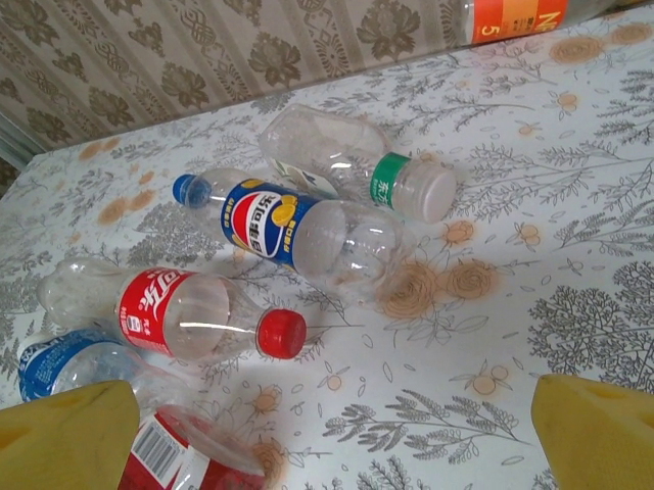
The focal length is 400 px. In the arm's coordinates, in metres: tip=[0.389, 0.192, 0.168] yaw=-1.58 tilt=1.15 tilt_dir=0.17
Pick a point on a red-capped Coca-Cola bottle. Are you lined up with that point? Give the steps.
Red-capped Coca-Cola bottle: pixel (185, 315)
Going straight down, the gripper lands at: (439, 483)
Gap right in the image ≈ -0.137 m
Gap up in the image ≈ 0.097 m
Image right, in the arm's axes = (cos(yaw), sin(yaw)) = (cos(-1.58), sin(-1.58)) = (-0.009, -1.000)
Image up, in the arm's axes = (-sin(yaw), cos(yaw)) = (1.000, -0.009)
Move = gap right × image right + gap up × image up = -0.137 × (-0.009, -1.000) + 0.097 × (1.000, -0.009) = (0.098, 0.136) m
New position = tip + move = (0.389, 0.192) + (0.098, 0.136) = (0.487, 0.328) m
Length of the move = √(0.098² + 0.136²) = 0.168 m
Lined up (within 0.02 m)? 0.168 ≥ 0.02, so no
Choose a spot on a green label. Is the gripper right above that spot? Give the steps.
Green label: pixel (386, 170)
Going straight down, the gripper lands at: (439, 483)
Gap right in the image ≈ 0.005 m, after correcting for the viewing angle (in raw pixels, the point is left of the landing spot)
Gap up in the image ≈ 0.180 m
Image right, in the arm's axes = (cos(yaw), sin(yaw)) = (cos(-1.58), sin(-1.58)) = (-0.009, -1.000)
Image up, in the arm's axes = (-sin(yaw), cos(yaw)) = (1.000, -0.009)
Move = gap right × image right + gap up × image up = 0.005 × (-0.009, -1.000) + 0.180 × (1.000, -0.009) = (0.180, -0.007) m
New position = tip + move = (0.389, 0.192) + (0.180, -0.007) = (0.569, 0.185) m
Length of the move = √(0.180² + (-0.007)²) = 0.180 m
Lined up (within 0.02 m)? 0.180 ≥ 0.02, so no
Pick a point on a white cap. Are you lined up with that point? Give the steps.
White cap: pixel (44, 336)
Going straight down, the gripper lands at: (439, 483)
Gap right in the image ≈ -0.276 m
Gap up in the image ≈ 0.109 m
Image right, in the arm's axes = (cos(yaw), sin(yaw)) = (cos(-1.58), sin(-1.58)) = (-0.009, -1.000)
Image up, in the arm's axes = (-sin(yaw), cos(yaw)) = (1.000, -0.009)
Move = gap right × image right + gap up × image up = -0.276 × (-0.009, -1.000) + 0.109 × (1.000, -0.009) = (0.111, 0.275) m
New position = tip + move = (0.389, 0.192) + (0.111, 0.275) = (0.500, 0.467) m
Length of the move = √(0.111² + 0.275²) = 0.297 m
Lined up (within 0.02 m)? 0.297 ≥ 0.02, so no
